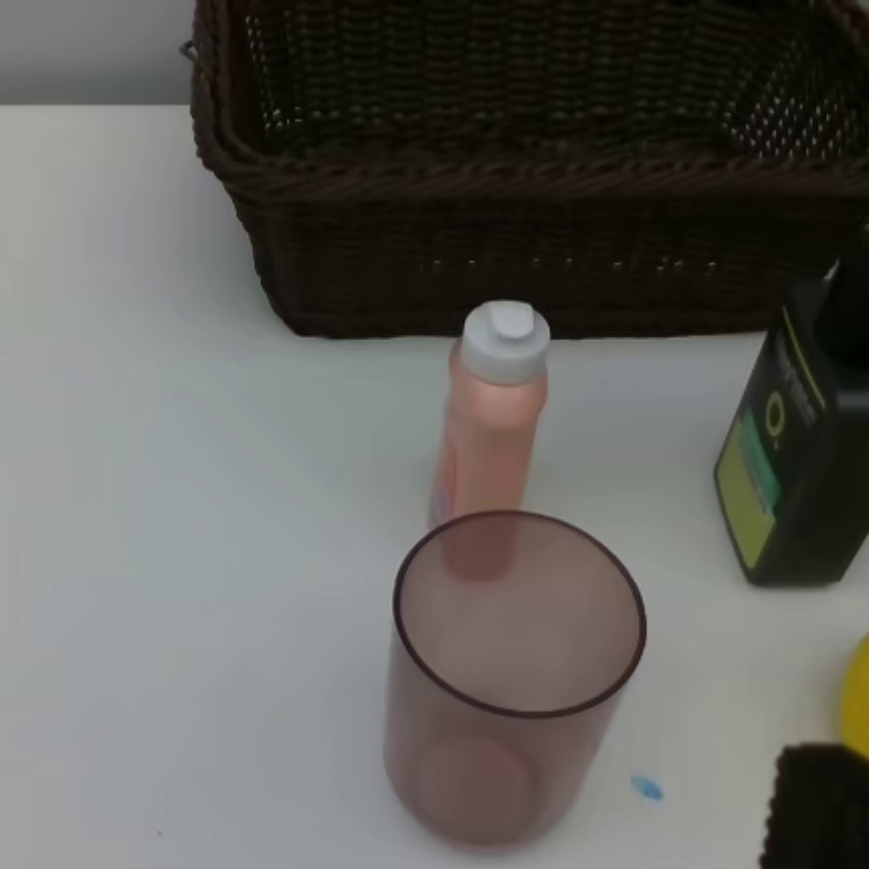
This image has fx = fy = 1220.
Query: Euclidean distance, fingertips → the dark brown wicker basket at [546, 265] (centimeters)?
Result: 43.3
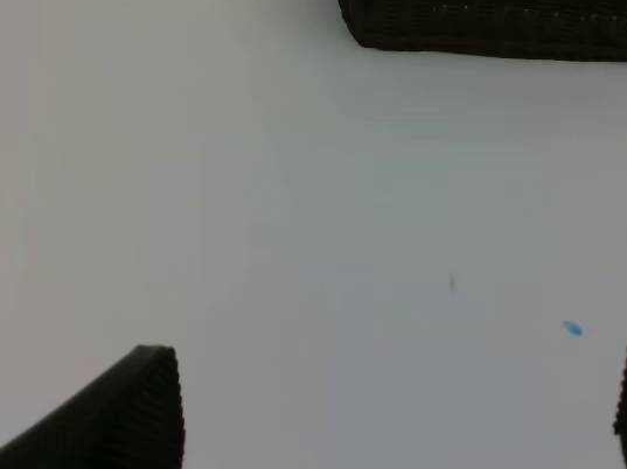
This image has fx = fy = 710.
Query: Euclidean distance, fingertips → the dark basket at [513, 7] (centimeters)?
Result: 40.1
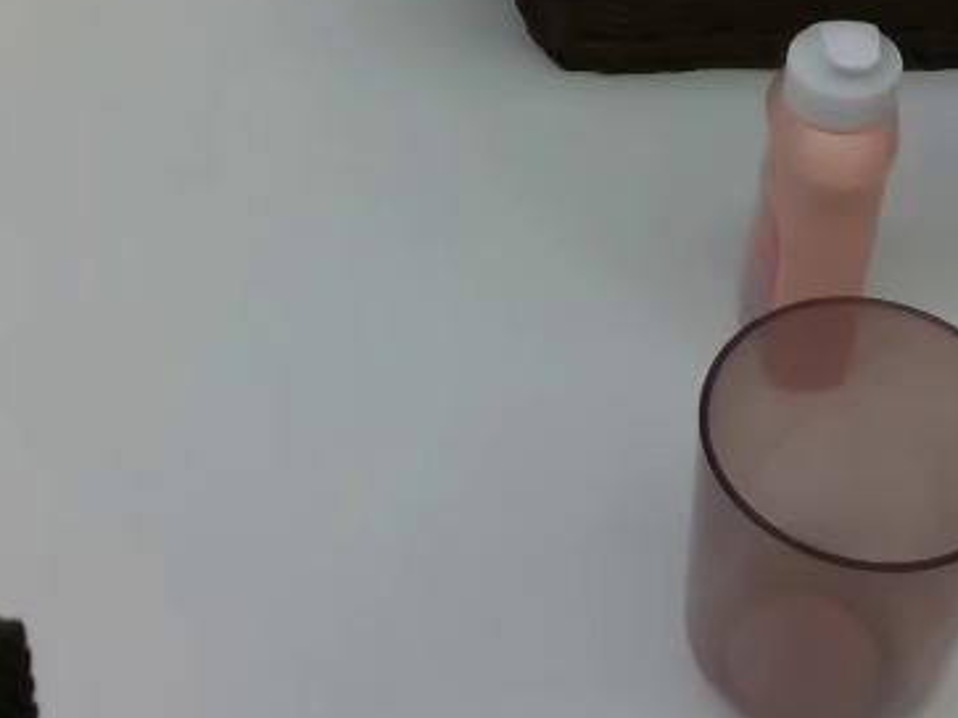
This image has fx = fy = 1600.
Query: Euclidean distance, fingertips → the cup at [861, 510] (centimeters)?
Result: 29.3
